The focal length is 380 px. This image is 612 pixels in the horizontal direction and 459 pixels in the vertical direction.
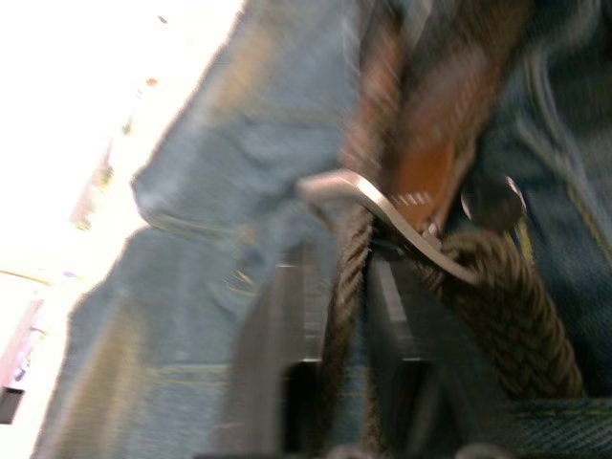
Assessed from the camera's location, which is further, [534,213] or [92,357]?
[92,357]

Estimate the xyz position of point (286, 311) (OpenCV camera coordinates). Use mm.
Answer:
(-4, 16, 71)

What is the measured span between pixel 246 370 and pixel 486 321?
0.180 ft

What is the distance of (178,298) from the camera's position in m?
0.235

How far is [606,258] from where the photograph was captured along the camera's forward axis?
0.086 metres

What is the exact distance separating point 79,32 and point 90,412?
82.8cm

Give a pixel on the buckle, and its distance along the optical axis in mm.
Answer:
[383,210], 88 mm

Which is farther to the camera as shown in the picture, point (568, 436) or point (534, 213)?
point (534, 213)

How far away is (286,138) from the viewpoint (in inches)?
9.00

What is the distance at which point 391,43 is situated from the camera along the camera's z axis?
0.116m

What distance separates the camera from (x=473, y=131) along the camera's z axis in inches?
4.15

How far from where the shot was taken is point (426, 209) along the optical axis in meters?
0.098

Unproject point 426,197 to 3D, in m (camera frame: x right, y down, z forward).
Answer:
(0.032, -0.008, 0.100)

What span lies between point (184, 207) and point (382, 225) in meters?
0.213

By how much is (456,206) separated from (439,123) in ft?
0.082

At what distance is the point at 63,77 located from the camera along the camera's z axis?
0.739 meters

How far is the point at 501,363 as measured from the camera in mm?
80

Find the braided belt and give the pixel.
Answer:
(521, 306)

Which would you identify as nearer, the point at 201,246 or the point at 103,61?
the point at 201,246
